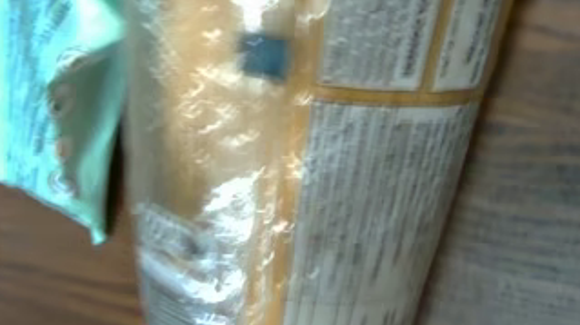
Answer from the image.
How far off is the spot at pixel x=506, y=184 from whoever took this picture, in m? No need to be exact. Around 0.14 m.
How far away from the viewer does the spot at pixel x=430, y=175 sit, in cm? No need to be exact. Around 12 cm.
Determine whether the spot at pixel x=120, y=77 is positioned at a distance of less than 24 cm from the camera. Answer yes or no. Yes.
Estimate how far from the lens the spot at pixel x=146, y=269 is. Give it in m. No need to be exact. Around 0.15 m.
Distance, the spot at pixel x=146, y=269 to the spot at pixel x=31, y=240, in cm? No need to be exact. Around 16 cm.
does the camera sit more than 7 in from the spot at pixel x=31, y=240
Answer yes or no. Yes.
